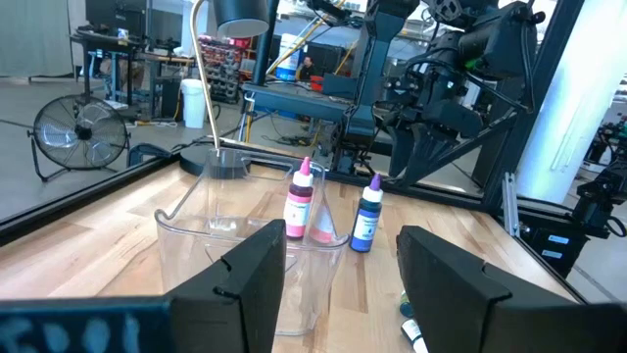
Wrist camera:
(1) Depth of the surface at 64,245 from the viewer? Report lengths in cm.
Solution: Somewhere near 34.7 cm.
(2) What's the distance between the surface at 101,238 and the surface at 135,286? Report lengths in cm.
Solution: Estimated: 9.8 cm.
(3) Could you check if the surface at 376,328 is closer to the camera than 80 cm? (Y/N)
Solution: Y
